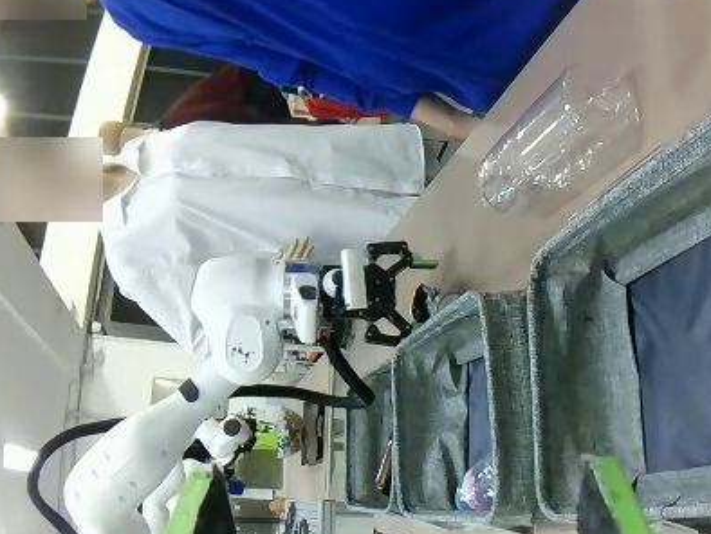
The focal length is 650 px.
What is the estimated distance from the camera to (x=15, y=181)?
1217 mm

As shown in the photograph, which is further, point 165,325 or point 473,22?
point 165,325

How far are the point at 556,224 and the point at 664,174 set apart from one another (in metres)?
0.28

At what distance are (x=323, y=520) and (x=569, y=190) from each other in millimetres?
1933

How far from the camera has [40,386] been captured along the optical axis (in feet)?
14.19

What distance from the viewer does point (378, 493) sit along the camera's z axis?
998 mm

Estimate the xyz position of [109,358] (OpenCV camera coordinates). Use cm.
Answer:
(-216.2, 77.3, 540.3)

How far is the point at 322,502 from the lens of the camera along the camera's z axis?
226.5 cm

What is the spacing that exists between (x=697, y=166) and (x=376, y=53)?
50.7 cm

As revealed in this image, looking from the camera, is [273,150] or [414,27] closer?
[414,27]

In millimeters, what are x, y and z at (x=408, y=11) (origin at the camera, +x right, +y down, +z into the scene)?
(61, -305, 736)

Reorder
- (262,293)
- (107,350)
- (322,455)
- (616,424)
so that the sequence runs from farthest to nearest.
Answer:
(107,350)
(322,455)
(262,293)
(616,424)

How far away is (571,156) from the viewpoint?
0.65 meters

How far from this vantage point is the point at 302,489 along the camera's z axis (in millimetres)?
2562

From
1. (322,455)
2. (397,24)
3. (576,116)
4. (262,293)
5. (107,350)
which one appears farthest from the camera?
(107,350)

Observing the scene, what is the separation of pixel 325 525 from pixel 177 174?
1.50 meters

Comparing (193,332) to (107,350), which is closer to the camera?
(193,332)

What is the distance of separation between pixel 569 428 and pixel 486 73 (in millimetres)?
501

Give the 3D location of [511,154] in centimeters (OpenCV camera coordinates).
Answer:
(19.3, -14.2, 78.9)

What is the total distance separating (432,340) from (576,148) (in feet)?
0.94

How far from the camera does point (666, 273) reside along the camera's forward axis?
1.520 feet

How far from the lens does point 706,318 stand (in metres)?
0.41

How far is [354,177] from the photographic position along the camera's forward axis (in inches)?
55.10
